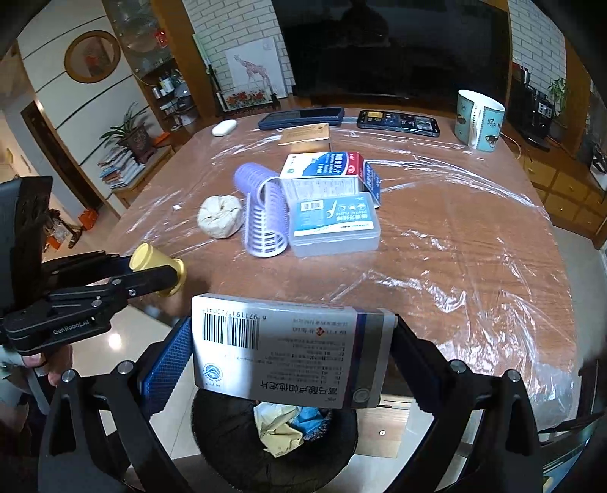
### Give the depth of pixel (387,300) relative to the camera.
Depth: 17.5 cm.

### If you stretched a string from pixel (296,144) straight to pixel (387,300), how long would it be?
I'd say 18.6 cm.

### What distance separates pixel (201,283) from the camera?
Depth: 22.7 cm.

